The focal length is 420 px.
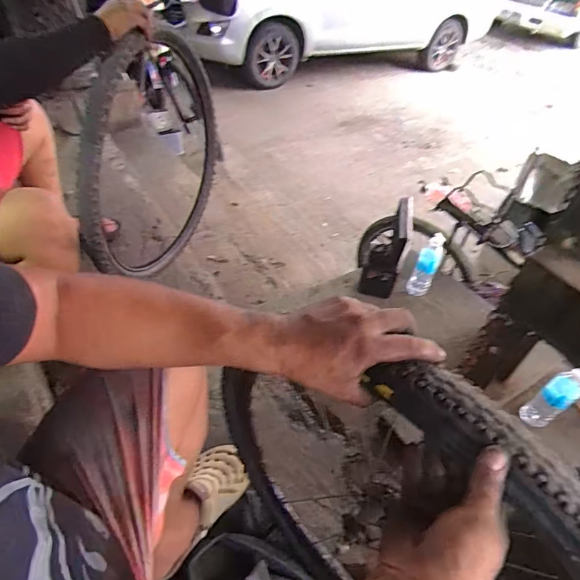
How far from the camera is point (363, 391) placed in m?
0.44

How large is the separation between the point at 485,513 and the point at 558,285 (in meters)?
0.50

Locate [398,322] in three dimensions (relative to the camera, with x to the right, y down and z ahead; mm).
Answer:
(109, 33, 421)

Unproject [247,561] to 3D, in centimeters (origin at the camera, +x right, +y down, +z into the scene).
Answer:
(-8.1, 52.1, 80.5)

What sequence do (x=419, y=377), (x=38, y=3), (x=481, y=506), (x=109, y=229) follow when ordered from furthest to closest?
1. (x=38, y=3)
2. (x=109, y=229)
3. (x=419, y=377)
4. (x=481, y=506)

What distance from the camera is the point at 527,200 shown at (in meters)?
2.34

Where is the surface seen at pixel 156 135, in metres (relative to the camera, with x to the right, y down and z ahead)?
(-0.850, -0.981, 2.665)

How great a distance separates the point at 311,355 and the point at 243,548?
0.61 meters

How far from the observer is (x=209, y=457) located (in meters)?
0.91

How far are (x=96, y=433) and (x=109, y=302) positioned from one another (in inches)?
7.92

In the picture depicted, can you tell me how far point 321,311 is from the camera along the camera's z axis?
432mm

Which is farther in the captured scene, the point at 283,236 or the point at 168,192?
the point at 283,236

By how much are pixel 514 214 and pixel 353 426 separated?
76.91 inches

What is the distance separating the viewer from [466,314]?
136.5 cm

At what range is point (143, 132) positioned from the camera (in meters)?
2.58

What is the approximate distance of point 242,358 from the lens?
0.42 meters

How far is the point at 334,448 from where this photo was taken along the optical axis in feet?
3.38

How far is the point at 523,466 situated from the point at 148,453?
417 millimetres

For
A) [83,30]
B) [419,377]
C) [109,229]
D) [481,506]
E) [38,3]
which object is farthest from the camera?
[38,3]

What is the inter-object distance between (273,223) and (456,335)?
1.37 meters

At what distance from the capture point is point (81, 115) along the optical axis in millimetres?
1936

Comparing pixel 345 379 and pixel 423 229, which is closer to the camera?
pixel 345 379

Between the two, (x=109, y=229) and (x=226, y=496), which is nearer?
(x=226, y=496)
